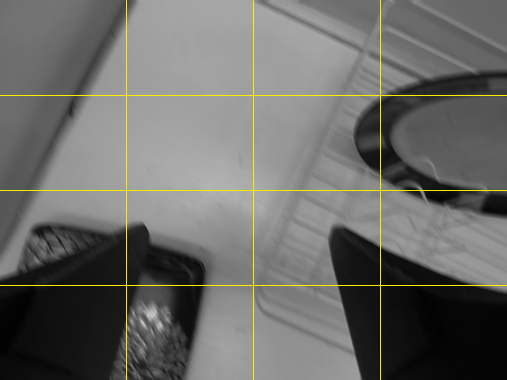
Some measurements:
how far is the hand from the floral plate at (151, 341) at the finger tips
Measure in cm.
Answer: 25.4
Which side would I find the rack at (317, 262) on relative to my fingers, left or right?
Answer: right
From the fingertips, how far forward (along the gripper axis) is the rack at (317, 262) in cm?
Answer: 8.9
